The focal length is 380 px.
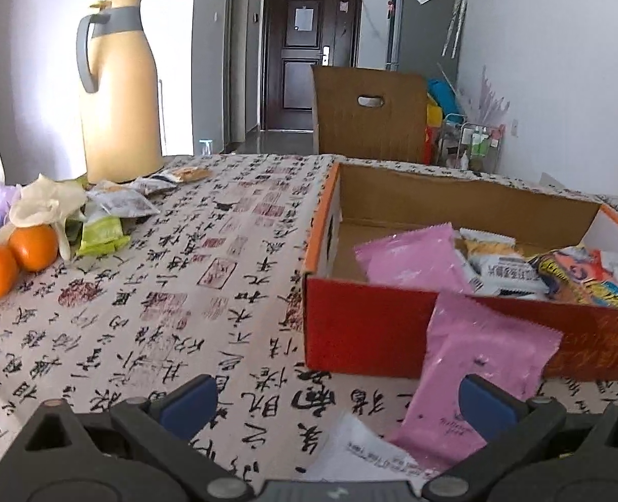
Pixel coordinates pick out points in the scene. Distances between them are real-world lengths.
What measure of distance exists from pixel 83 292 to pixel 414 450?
0.947 ft

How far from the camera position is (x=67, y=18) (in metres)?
2.112

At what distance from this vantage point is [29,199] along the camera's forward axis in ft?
1.081

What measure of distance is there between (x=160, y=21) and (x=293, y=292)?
8.995 feet

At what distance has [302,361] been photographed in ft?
0.763

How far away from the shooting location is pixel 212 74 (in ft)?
9.332

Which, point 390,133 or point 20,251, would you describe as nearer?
point 20,251

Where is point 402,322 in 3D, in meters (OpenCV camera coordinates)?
(0.049, 0.037, 0.194)

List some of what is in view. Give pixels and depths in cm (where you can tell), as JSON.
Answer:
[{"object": "white packet", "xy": [362, 453], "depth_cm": 15.4}, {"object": "red cardboard box", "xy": [362, 331], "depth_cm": 20.2}, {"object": "pink snack packet", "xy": [478, 366]}, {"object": "yellow thermos jug", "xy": [118, 93], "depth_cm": 49.3}]

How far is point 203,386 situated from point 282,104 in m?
4.705

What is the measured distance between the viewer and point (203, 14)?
236.9 cm

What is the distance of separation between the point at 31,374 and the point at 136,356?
0.085 meters

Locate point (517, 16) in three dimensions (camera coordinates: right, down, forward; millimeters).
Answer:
(1086, -1312, 1541)

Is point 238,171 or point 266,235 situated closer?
point 266,235

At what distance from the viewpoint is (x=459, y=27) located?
2463mm

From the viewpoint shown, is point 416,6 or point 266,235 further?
point 416,6

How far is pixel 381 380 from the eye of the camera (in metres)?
0.219

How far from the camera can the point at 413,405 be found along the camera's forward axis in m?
0.166
